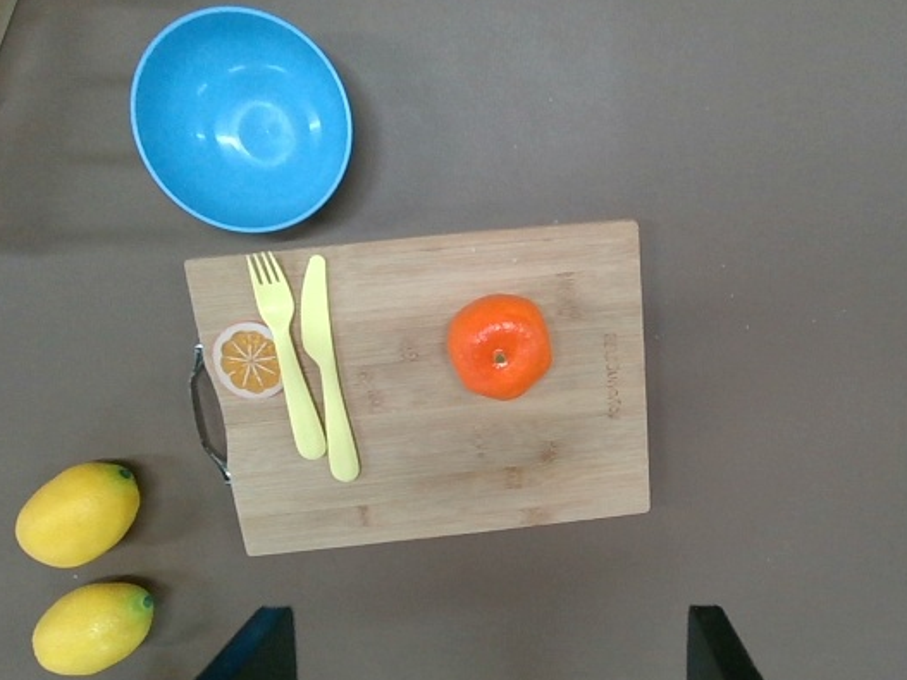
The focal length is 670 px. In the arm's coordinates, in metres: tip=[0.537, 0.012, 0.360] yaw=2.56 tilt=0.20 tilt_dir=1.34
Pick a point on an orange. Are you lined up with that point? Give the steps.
Orange: at (498, 340)
Going straight down, the gripper lands at: (488, 342)
Gap right in the picture ≈ 0.006 m
Gap up in the picture ≈ 0.002 m
Picture right, in the arm's axes = (cos(yaw), sin(yaw)) = (cos(2.56), sin(2.56)) = (-0.836, 0.549)
Picture up, in the arm's axes = (-sin(yaw), cos(yaw)) = (-0.549, -0.836)
Move = gap right × picture right + gap up × picture up = 0.006 × (-0.836, 0.549) + 0.002 × (-0.549, -0.836) = (-0.006, 0.002) m
Goal = tip + move = (0.537, 0.012) + (-0.006, 0.002) = (0.531, 0.014) m
Length of the move = √((-0.006)² + 0.002²) = 0.006 m
Lined up (within 0.02 m)? 0.006 < 0.02, so yes
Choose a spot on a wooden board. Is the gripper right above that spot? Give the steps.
Wooden board: at (455, 460)
Going straight down, the gripper lands at: (488, 342)
Gap right in the picture ≈ -0.030 m
Gap up in the picture ≈ -0.107 m
Picture right, in the arm's axes = (cos(yaw), sin(yaw)) = (cos(2.56), sin(2.56)) = (-0.836, 0.549)
Picture up, in the arm's axes = (-sin(yaw), cos(yaw)) = (-0.549, -0.836)
Move = gap right × picture right + gap up × picture up = -0.030 × (-0.836, 0.549) + (-0.107) × (-0.549, -0.836) = (0.084, 0.073) m
Goal = tip + move = (0.537, 0.012) + (0.084, 0.073) = (0.621, 0.085) m
Length of the move = √(0.084² + 0.073²) = 0.111 m
Lined up (within 0.02 m)? 0.111 ≥ 0.02, so no
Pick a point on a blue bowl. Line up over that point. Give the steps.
Blue bowl: at (241, 107)
Going straight down, the gripper lands at: (488, 342)
Gap right in the picture ≈ -0.162 m
Gap up in the picture ≈ 0.155 m
Picture right, in the arm's axes = (cos(yaw), sin(yaw)) = (cos(2.56), sin(2.56)) = (-0.836, 0.549)
Picture up, in the arm's axes = (-sin(yaw), cos(yaw)) = (-0.549, -0.836)
Move = gap right × picture right + gap up × picture up = -0.162 × (-0.836, 0.549) + 0.155 × (-0.549, -0.836) = (0.050, -0.219) m
Goal = tip + move = (0.537, 0.012) + (0.050, -0.219) = (0.587, -0.207) m
Length of the move = √(0.050² + (-0.219)²) = 0.225 m
Lined up already (within 0.02 m)? 0.225 ≥ 0.02, so no
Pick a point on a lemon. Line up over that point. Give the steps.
Lemon: at (80, 515)
Going straight down, the gripper lands at: (488, 342)
Gap right in the picture ≈ -0.296 m
Gap up in the picture ≈ -0.120 m
Picture right, in the arm's axes = (cos(yaw), sin(yaw)) = (cos(2.56), sin(2.56)) = (-0.836, 0.549)
Picture up, in the arm's axes = (-sin(yaw), cos(yaw)) = (-0.549, -0.836)
Move = gap right × picture right + gap up × picture up = -0.296 × (-0.836, 0.549) + (-0.120) × (-0.549, -0.836) = (0.313, -0.062) m
Goal = tip + move = (0.537, 0.012) + (0.313, -0.062) = (0.850, -0.050) m
Length of the move = √(0.313² + (-0.062)²) = 0.319 m
Lined up already (within 0.02 m)? 0.319 ≥ 0.02, so no
